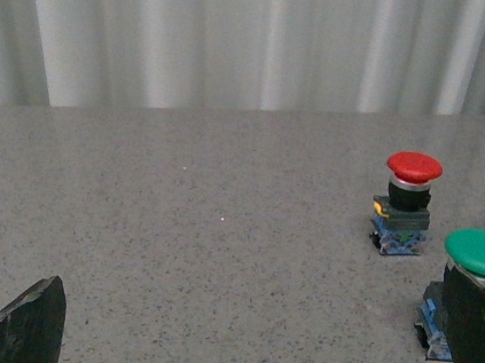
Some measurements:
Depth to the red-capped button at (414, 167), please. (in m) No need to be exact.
0.33 m.
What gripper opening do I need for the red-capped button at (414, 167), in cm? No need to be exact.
4 cm.
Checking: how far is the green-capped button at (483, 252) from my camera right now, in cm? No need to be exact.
25 cm.
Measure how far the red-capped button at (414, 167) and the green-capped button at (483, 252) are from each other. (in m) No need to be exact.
0.10 m.
